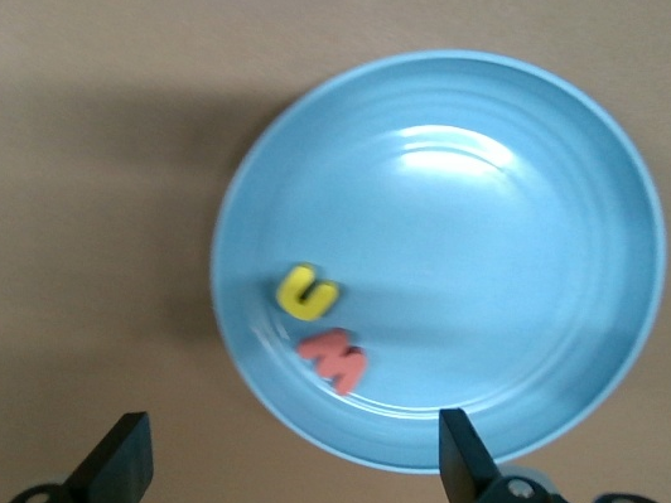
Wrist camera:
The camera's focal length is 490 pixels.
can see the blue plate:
YES
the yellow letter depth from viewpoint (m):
0.24
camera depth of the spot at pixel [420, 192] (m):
0.22
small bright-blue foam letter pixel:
not found
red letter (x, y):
[337, 357]
